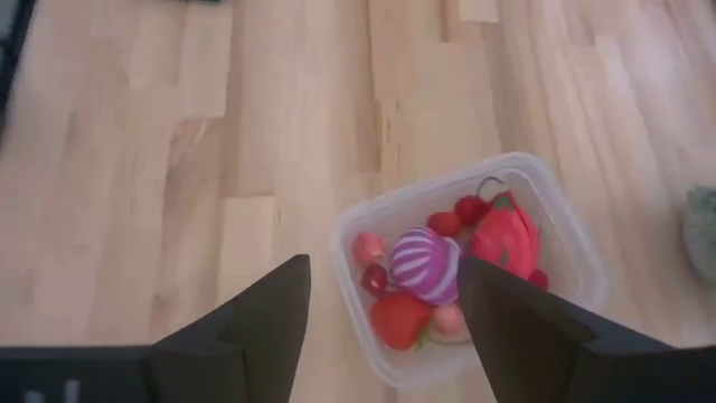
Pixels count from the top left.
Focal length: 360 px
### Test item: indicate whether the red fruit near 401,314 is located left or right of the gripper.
right

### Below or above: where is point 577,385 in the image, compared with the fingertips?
below

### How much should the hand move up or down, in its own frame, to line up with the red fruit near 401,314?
104 millimetres down

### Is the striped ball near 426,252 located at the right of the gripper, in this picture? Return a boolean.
true

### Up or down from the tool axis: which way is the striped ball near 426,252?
down

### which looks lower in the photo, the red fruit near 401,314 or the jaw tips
the red fruit near 401,314

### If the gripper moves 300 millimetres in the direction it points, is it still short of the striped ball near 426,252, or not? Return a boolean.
false

